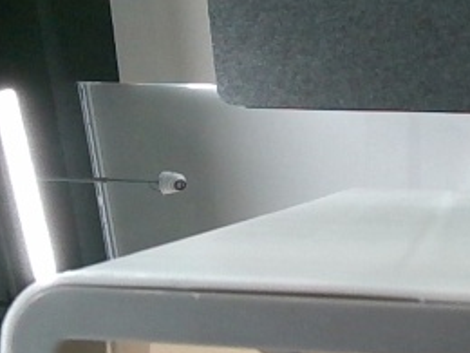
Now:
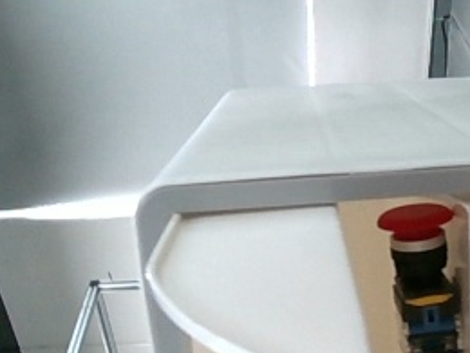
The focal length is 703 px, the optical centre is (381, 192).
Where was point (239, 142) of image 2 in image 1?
[284, 234]
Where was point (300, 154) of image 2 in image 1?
[356, 258]
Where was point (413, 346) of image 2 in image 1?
out of view
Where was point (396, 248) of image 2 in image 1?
out of view
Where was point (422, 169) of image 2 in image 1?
out of view
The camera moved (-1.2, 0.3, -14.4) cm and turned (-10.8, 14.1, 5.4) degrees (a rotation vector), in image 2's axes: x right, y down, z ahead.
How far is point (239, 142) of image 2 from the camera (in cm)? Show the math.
Same point in image 1: (284, 234)
Lens distortion: small
With the camera's turn undone = (284, 234) rotated by (10.8, -14.1, -5.4) degrees = (95, 117)
Disparity in x = 95 − 239 = -144 px
Pixels from centre = 95 − 381 = -286 px
Depth = (focal length × move right − pixels from centre × move ahead) ÷ disparity = (703 × (-1.2) − (-286) × (-14.4)) ÷ (-144) = (-843.6 − 4118.4) ÷ (-144) = -4962 ÷ (-144) = 34.5 cm
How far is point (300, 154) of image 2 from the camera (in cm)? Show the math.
Same point in image 1: (356, 258)
Lens distortion: small
With the camera's turn undone = (356, 258) rotated by (10.8, -14.1, -5.4) degrees = (178, 135)
Disparity in x = 178 − 300 = -122 px
Pixels from centre = 178 − 381 = -203 px
Depth = (focal length × move right − pixels from centre × move ahead) ÷ disparity = (703 × (-1.2) − (-203) × (-14.4)) ÷ (-122) = (-843.6 − 2923.2) ÷ (-122) = -3766.8 ÷ (-122) = 30.9 cm
